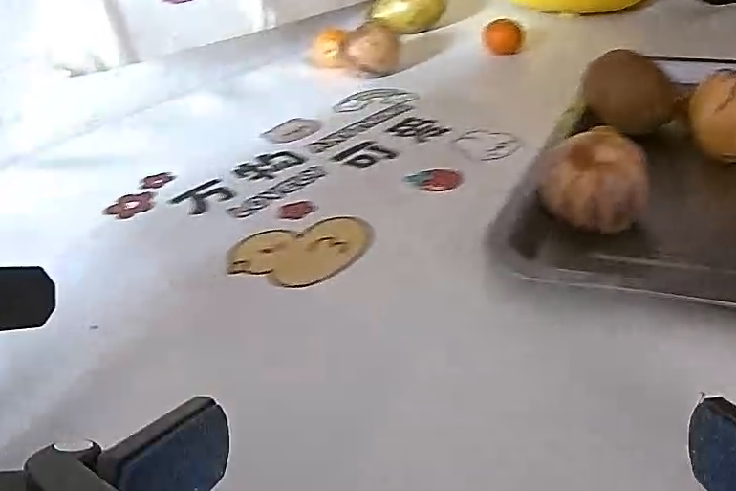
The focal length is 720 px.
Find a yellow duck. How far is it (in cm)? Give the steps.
Location: (303, 250)
Edge pixels: (228, 271), (371, 241)
Span in the image = sqrt((371 - 228)^2 + (271 - 241)^2) = 146 px
True span: about 7.1 cm
Depth = focal length * true span / span in the image = 720 * 7.1 / 146 = 35.0 cm
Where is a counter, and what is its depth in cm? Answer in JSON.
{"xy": [451, 368], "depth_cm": 26.7}
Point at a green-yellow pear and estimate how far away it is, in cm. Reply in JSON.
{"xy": [410, 4], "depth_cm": 62.1}
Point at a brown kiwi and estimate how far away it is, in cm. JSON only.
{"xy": [630, 90], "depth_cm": 41.3}
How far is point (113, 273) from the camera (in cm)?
32.8
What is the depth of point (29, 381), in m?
0.26
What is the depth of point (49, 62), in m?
0.44
